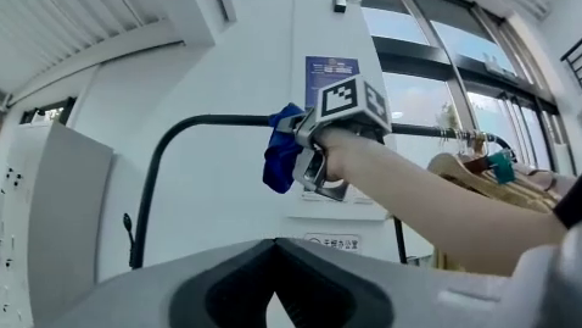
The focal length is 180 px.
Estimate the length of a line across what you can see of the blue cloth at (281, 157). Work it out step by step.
True span ≈ 18.3 cm
Opposite edges: (277, 191), (289, 104)
Apparent span = √((289 − 277)² + (191 − 104)²) = 88 px
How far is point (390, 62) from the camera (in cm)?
133.3
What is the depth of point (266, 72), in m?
0.980
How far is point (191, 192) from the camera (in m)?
0.819
